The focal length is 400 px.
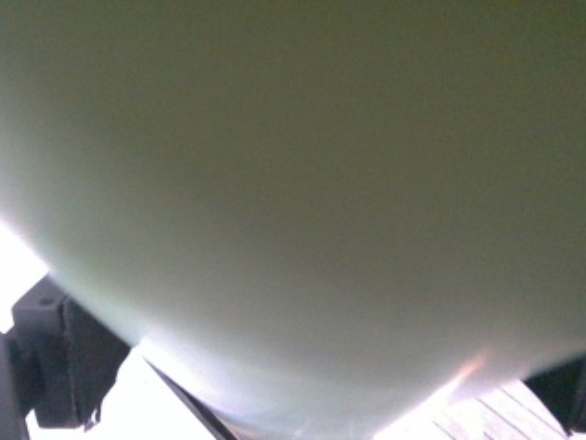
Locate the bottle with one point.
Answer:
[323, 184]

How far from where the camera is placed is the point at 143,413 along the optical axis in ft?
0.55

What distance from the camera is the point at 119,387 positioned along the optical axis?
172 mm

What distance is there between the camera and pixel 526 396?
174 mm

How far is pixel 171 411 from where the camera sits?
0.548ft
